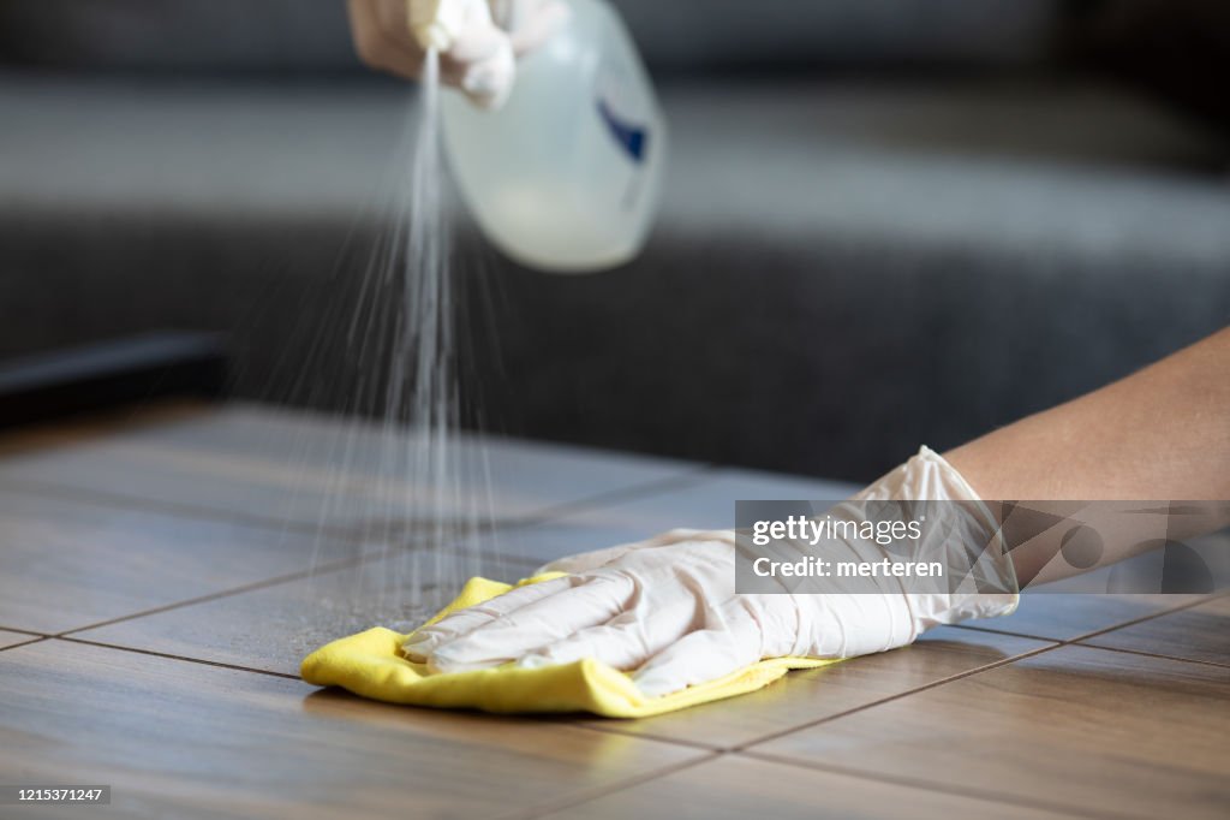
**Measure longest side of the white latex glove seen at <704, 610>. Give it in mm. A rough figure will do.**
222 mm

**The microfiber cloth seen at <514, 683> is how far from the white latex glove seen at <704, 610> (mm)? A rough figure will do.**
92 mm

